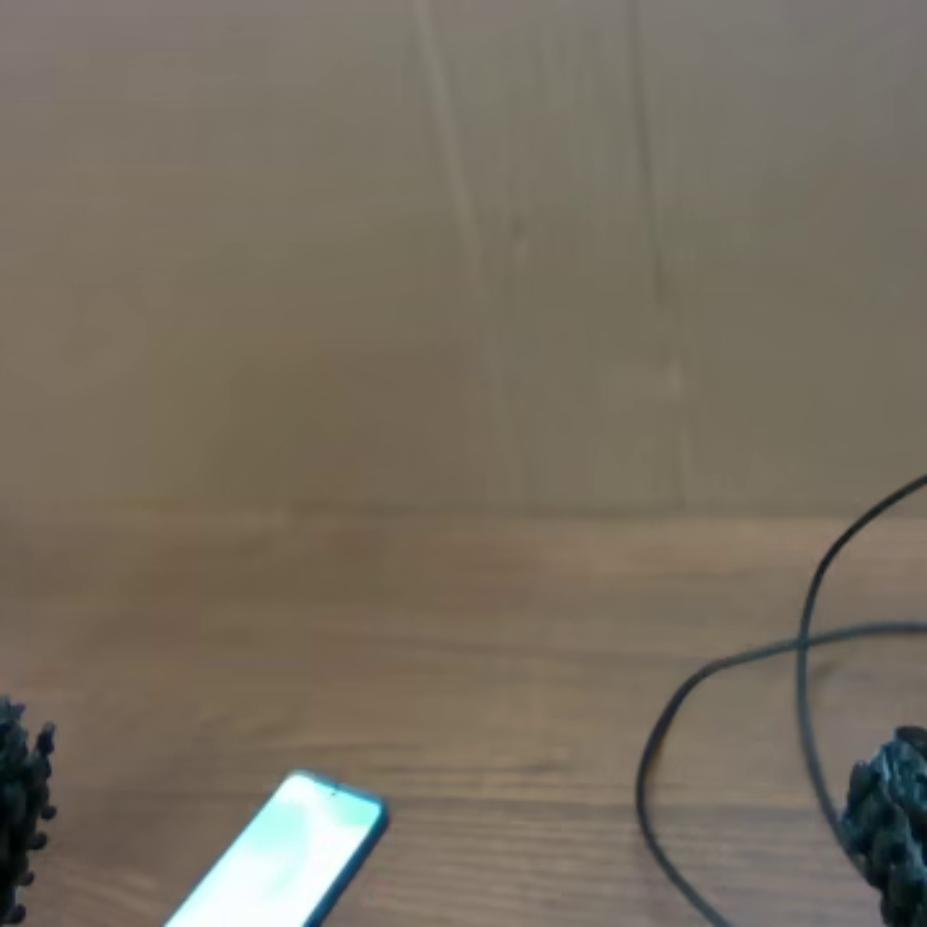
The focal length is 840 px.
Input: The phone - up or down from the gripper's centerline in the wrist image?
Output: down
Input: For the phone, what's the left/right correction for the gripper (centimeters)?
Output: left by 10.2
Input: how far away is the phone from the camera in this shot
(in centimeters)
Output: 44.0
